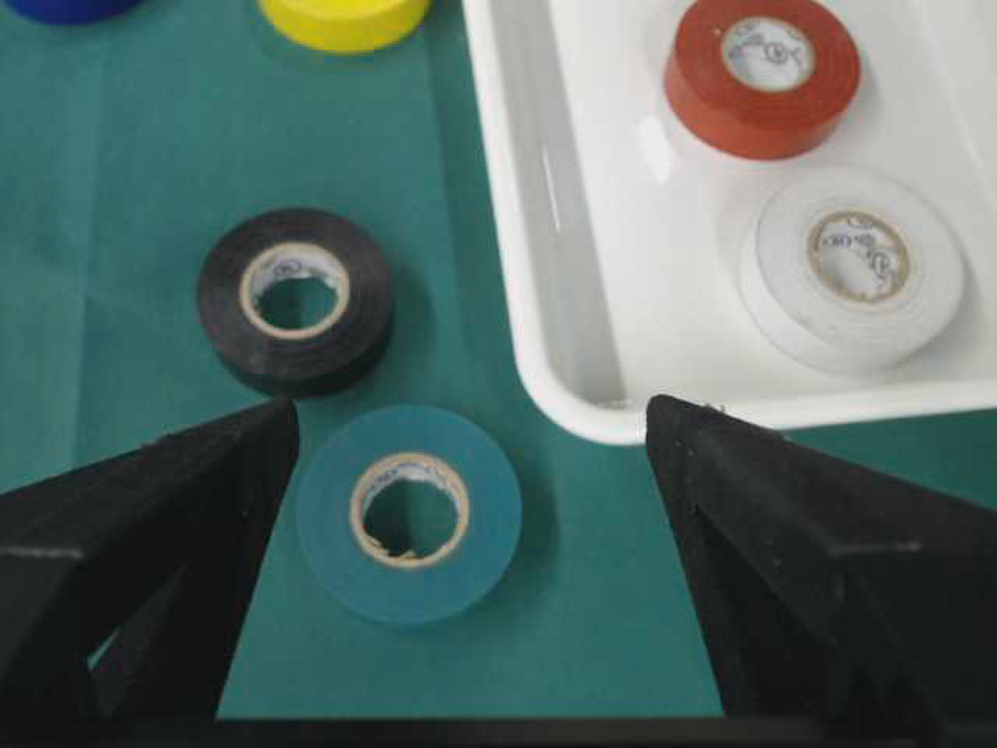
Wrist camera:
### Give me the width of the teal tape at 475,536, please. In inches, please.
3 inches

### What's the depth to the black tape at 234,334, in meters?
0.33 meters

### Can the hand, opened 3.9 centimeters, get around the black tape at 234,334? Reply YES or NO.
NO

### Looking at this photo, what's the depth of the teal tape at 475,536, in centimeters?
31 centimeters

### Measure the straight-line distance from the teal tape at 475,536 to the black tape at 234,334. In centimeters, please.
10 centimeters

